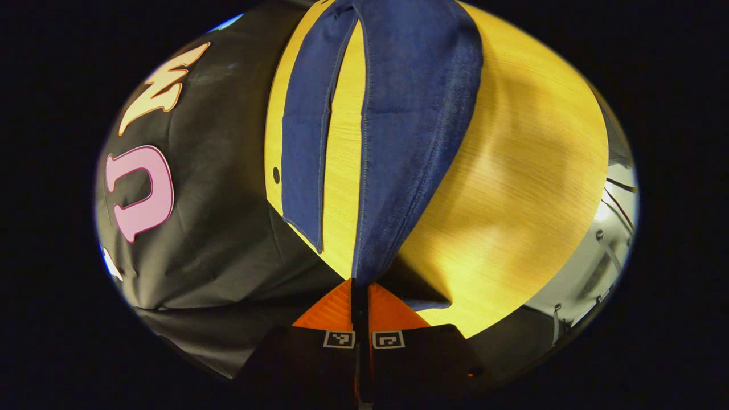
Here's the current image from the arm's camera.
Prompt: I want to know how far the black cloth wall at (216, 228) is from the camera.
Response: 481 millimeters

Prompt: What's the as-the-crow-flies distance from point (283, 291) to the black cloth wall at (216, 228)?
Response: 391 millimeters

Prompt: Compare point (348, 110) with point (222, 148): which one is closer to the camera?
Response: point (348, 110)

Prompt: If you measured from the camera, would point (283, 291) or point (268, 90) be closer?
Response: point (268, 90)

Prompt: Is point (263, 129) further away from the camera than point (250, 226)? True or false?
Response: false

